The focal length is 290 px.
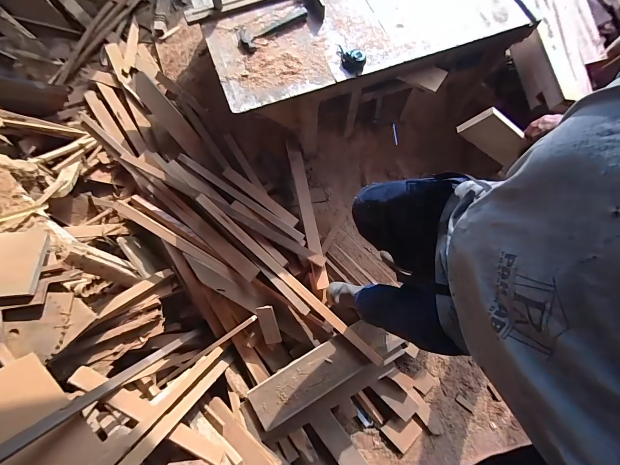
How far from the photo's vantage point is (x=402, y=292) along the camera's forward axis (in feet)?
3.55

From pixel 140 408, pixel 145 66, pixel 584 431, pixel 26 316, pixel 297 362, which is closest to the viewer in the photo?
pixel 584 431

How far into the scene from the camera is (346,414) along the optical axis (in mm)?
1461

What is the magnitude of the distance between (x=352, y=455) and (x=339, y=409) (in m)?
0.27

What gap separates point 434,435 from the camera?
155.6cm

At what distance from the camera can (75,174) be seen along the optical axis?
1.64 meters

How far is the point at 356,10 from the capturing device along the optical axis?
1102 millimetres

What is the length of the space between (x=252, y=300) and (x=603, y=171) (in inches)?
49.10

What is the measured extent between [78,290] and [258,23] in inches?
54.68

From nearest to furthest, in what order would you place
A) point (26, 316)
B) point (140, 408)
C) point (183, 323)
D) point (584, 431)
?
point (584, 431) < point (26, 316) < point (140, 408) < point (183, 323)

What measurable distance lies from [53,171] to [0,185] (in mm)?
635

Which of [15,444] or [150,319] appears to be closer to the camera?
[15,444]

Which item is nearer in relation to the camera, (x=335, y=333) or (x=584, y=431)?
(x=584, y=431)

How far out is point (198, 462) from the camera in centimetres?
101.3

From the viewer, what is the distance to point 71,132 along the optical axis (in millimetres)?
1707

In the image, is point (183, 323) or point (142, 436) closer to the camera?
point (142, 436)

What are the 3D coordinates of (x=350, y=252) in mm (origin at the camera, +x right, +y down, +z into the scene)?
(203, 103, 1451)

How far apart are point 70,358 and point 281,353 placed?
0.91m

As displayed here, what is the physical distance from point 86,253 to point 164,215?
36.7cm

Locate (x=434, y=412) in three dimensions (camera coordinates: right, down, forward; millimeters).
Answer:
(688, 998, 1581)

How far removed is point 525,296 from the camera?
24.4 centimetres

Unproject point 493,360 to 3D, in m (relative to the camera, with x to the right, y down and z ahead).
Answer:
(0.187, 0.131, 0.292)

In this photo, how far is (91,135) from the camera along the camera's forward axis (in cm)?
173.0
